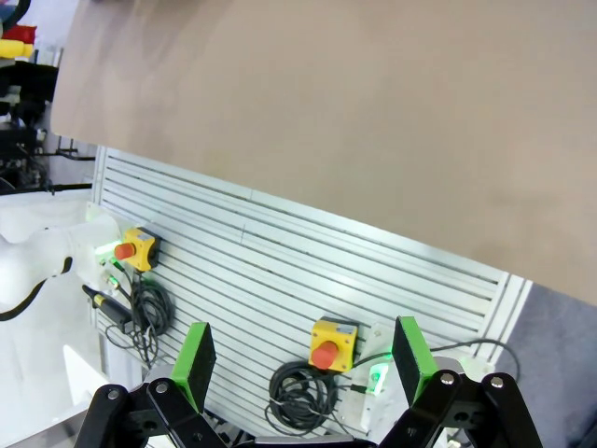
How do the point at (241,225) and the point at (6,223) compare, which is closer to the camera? the point at (241,225)
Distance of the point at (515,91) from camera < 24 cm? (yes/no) no
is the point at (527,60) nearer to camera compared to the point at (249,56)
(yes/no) yes
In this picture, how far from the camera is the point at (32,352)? ~151.1 cm
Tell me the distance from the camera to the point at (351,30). ~39.4 cm
